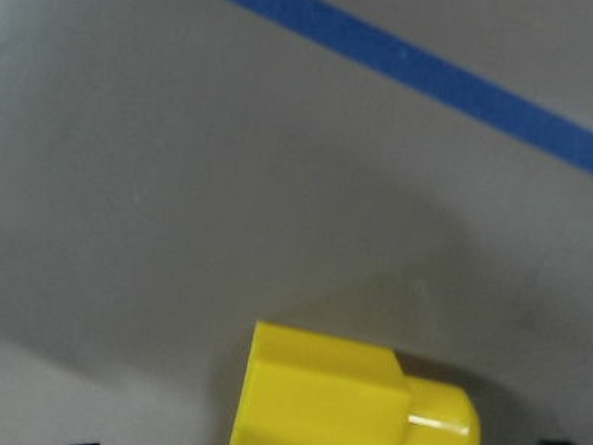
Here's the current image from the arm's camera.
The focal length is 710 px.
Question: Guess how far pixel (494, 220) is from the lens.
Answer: In camera coordinates, pixel (494, 220) has a depth of 186 mm.

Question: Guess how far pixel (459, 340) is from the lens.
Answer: In camera coordinates, pixel (459, 340) has a depth of 192 mm.

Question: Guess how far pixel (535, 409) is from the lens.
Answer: In camera coordinates, pixel (535, 409) has a depth of 196 mm.

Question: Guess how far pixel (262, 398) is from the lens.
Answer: In camera coordinates, pixel (262, 398) has a depth of 161 mm.

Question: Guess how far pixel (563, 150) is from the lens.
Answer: In camera coordinates, pixel (563, 150) has a depth of 183 mm.

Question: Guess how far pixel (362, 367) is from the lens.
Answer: In camera coordinates, pixel (362, 367) has a depth of 171 mm.

